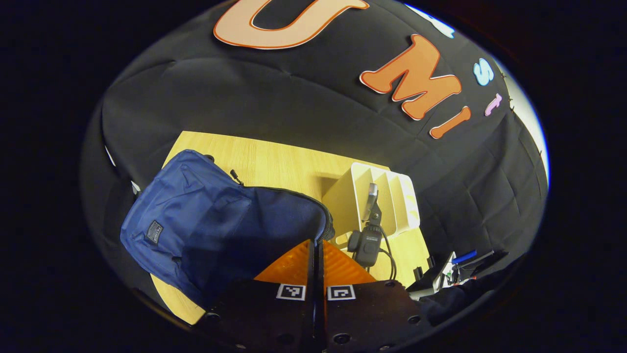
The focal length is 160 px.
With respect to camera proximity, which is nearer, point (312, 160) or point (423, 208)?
point (312, 160)

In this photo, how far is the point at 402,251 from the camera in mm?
526

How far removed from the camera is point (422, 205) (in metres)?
1.110

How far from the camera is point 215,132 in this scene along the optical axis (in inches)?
18.30

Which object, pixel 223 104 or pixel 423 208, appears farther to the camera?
pixel 423 208

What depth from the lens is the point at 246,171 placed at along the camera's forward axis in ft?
1.509

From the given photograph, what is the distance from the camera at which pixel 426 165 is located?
0.767 m

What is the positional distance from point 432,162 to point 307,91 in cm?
79.3

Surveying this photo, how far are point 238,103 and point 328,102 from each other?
0.888 ft

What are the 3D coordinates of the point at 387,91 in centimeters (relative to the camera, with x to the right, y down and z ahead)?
(22.8, -30.6, 36.5)

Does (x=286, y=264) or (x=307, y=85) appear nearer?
(x=286, y=264)

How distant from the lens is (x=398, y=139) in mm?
628

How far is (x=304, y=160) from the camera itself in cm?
60.3

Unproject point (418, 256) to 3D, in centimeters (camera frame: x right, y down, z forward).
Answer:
(50.8, 41.6, 54.3)

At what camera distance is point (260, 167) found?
49.4 cm

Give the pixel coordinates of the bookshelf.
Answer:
(390, 204)

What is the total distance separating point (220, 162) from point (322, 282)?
1.603 feet

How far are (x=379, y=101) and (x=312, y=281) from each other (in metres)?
0.535
